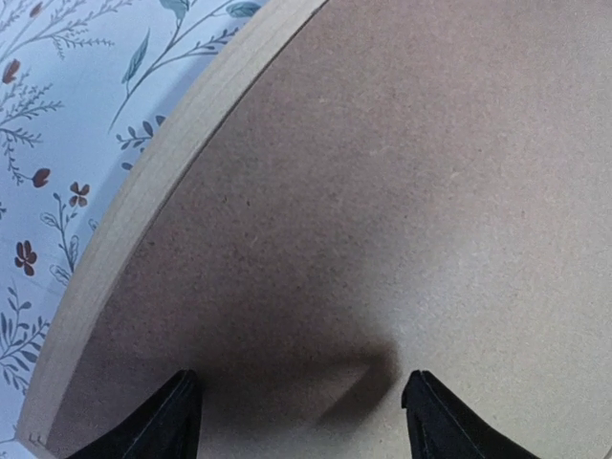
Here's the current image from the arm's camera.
So how far away from us is point column 136, row 157 in this picture?
A: 18.4 cm
B: 12.1 cm
Answer:
B
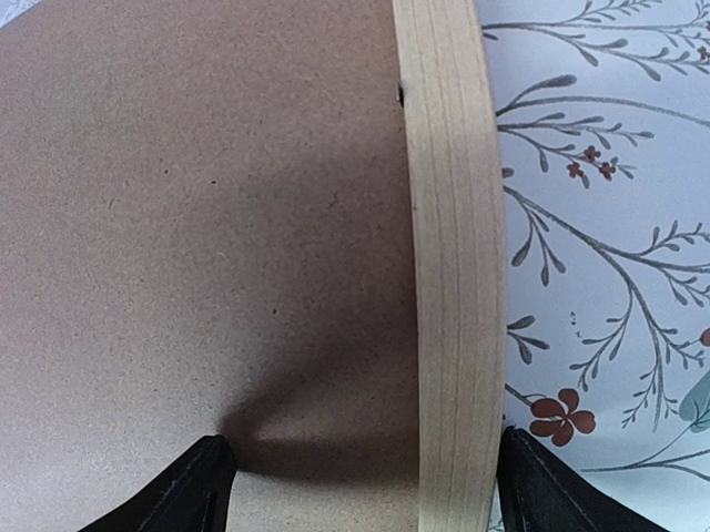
So how far away from us is point column 594, row 399 in this picture?
A: 16.9 cm
B: 2.1 cm
C: 4.2 cm
D: 8.4 cm
Answer:
D
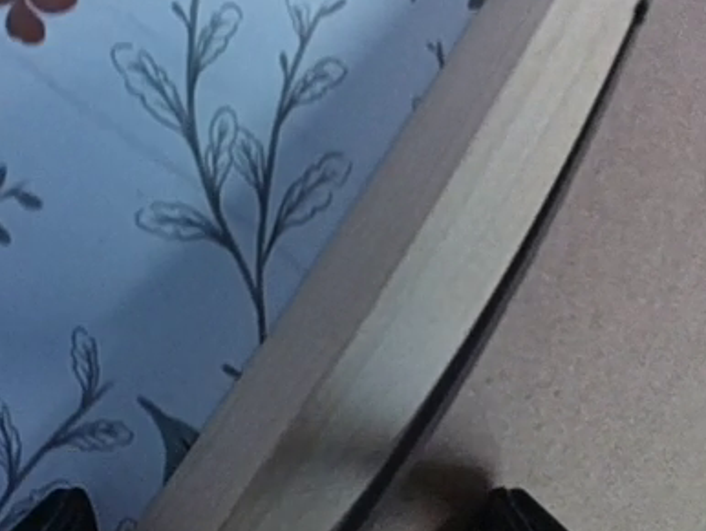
So how far away from us is point column 231, row 356 in this picture?
A: 6.6 cm
B: 4.2 cm
C: 16.9 cm
D: 10.6 cm
Answer:
D
